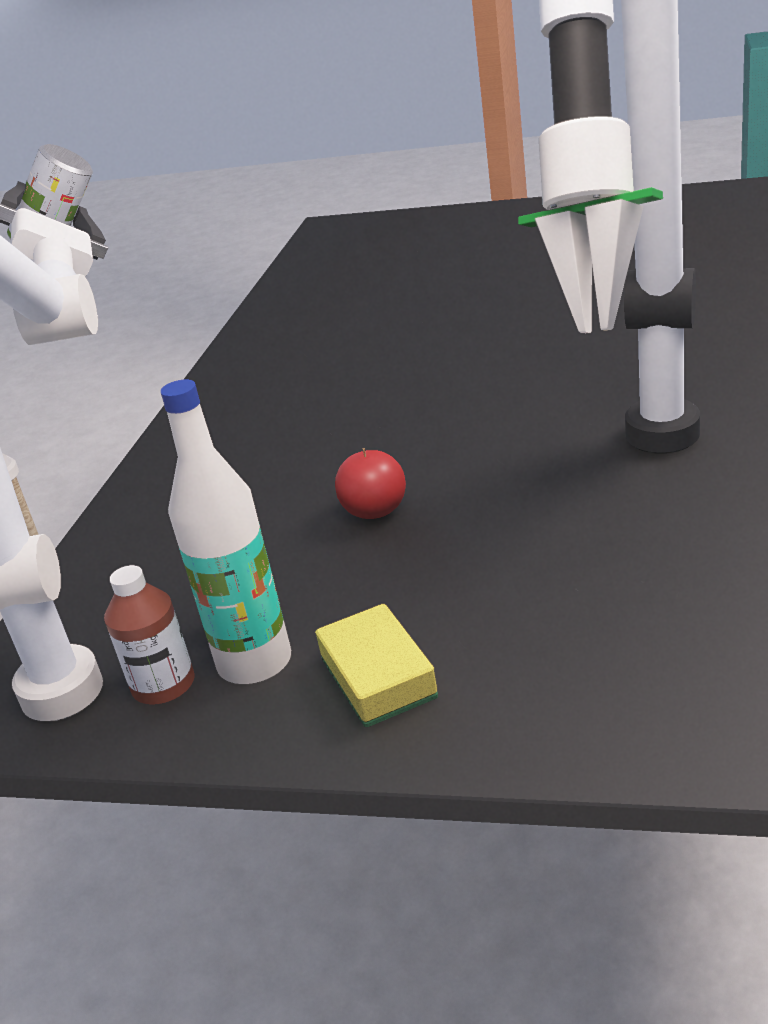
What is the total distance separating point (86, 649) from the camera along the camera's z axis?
3.525ft

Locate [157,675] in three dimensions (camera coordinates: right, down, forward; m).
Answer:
(-0.214, 0.154, 1.024)

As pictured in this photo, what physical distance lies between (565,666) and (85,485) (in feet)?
7.04

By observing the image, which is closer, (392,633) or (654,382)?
(392,633)

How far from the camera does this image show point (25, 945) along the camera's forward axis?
1675 mm

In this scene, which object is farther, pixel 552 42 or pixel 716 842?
pixel 716 842

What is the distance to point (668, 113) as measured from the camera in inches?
41.41

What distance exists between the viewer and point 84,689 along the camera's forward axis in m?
1.04

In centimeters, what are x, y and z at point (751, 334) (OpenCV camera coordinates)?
(51.3, -24.8, 151.1)

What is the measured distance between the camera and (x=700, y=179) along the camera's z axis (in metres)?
4.26

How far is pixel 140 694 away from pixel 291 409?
0.60 meters

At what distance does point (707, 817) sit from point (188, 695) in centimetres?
48.8

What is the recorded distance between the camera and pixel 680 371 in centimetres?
125.0

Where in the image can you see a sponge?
(376,665)

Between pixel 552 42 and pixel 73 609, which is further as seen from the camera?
pixel 73 609

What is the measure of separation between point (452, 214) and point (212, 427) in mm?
876

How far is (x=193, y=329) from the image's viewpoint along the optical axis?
3734 mm

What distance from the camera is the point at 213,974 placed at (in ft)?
5.19
